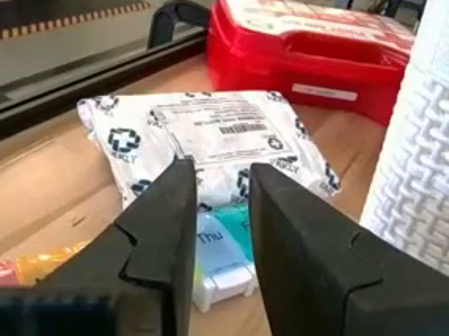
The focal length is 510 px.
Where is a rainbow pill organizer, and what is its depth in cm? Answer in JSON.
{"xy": [226, 281], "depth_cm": 29.6}
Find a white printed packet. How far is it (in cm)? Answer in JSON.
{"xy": [233, 129], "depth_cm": 40.0}
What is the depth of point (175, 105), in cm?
40.6
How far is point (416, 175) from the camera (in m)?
0.250
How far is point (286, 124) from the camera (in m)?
0.422
